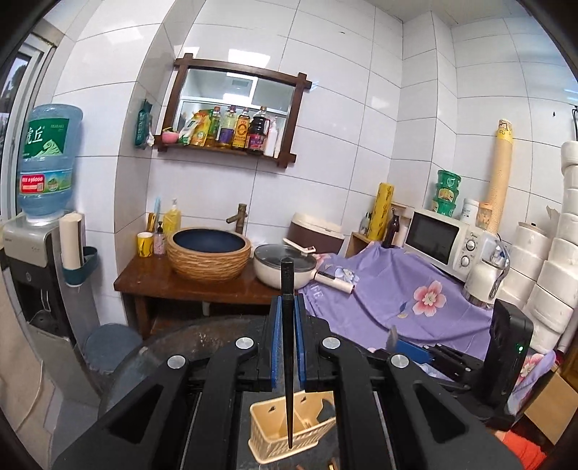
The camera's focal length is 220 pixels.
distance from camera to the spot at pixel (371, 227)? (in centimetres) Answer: 130.8 cm
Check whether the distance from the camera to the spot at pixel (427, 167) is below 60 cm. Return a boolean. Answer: false
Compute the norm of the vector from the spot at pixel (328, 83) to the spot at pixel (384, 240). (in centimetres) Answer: 100.4 cm
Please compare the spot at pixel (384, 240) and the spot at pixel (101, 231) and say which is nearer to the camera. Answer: the spot at pixel (101, 231)
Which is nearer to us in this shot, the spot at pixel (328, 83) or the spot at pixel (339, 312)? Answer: the spot at pixel (339, 312)
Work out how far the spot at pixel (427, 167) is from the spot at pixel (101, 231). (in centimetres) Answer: 166.1 cm
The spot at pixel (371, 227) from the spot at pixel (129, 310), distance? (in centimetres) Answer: 142.0 cm
